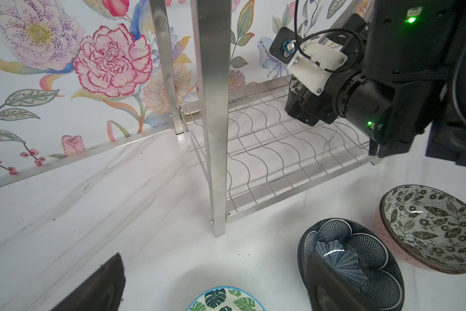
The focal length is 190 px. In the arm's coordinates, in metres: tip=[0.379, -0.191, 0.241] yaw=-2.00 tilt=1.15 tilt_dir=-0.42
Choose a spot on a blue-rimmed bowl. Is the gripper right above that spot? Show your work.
Blue-rimmed bowl: at (225, 308)
Spot straight below the gripper: (217, 302)
Error right in the image: about 0.011 m
Error up in the image: about -0.006 m
Image right, in the arm's axes = (cos(yaw), sin(yaw)) = (cos(-2.00), sin(-2.00)) = (-0.416, -0.909)
Image up, in the arm's axes = (-sin(yaw), cos(yaw)) = (0.909, -0.416)
Move = error right * image right + error up * image up = 0.011 * (-0.416, -0.909) + (-0.006) * (0.909, -0.416) = (-0.010, -0.008) m
Target = tip + move = (0.379, -0.191) + (-0.010, -0.008) = (0.369, -0.199) m
Distance to move = sqrt((-0.010)^2 + (-0.008)^2) = 0.013 m
Lined up (within 0.02 m)? 0.013 < 0.02, so yes
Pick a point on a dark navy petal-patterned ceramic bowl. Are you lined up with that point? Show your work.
Dark navy petal-patterned ceramic bowl: at (348, 246)
Spot straight below the gripper: (217, 302)
Error right in the image: about 0.199 m
Error up in the image: about 0.061 m
Image right, in the arm's axes = (cos(yaw), sin(yaw)) = (cos(-2.00), sin(-2.00)) = (-0.416, -0.909)
Image up, in the arm's axes = (-sin(yaw), cos(yaw)) = (0.909, -0.416)
Move = error right * image right + error up * image up = 0.199 * (-0.416, -0.909) + 0.061 * (0.909, -0.416) = (-0.027, -0.206) m
Target = tip + move = (0.379, -0.191) + (-0.027, -0.206) = (0.352, -0.397) m
Distance to move = sqrt((-0.027)^2 + (-0.206)^2) = 0.208 m
Lined up (within 0.02 m)? 0.208 >= 0.02, so no
